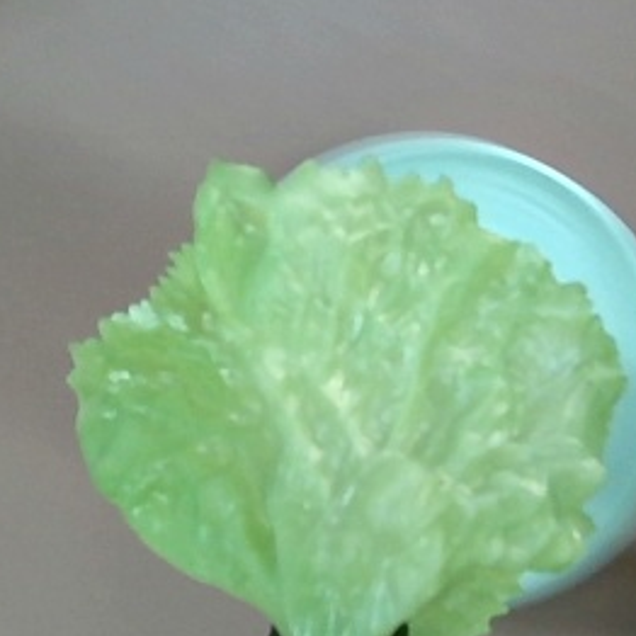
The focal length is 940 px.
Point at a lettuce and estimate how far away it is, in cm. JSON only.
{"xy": [348, 413], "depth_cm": 14.3}
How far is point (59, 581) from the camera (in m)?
0.465
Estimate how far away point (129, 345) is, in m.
0.159
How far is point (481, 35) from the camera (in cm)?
39.3
